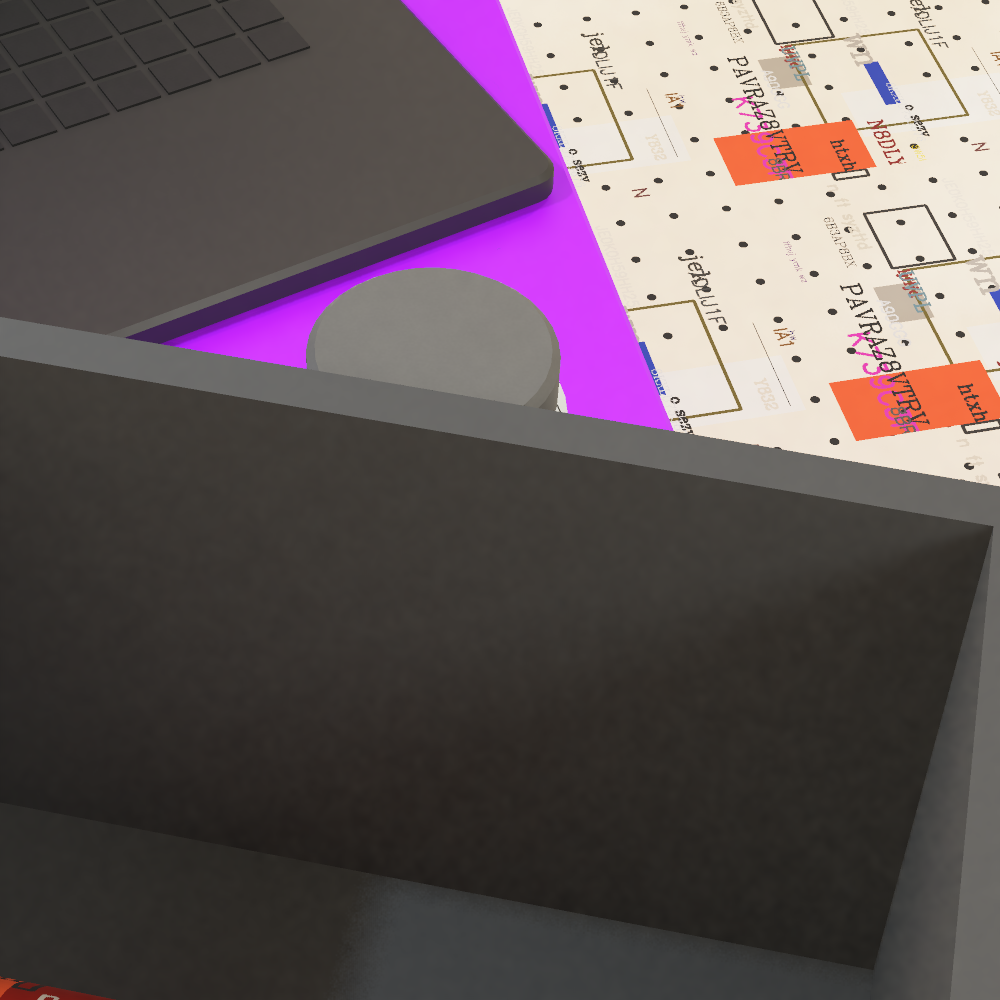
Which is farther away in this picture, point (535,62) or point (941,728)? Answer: point (535,62)
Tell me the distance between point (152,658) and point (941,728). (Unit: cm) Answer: 18.6
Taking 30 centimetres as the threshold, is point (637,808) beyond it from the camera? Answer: Yes
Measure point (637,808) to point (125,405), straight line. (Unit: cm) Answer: 16.1
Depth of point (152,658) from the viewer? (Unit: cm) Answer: 59.0
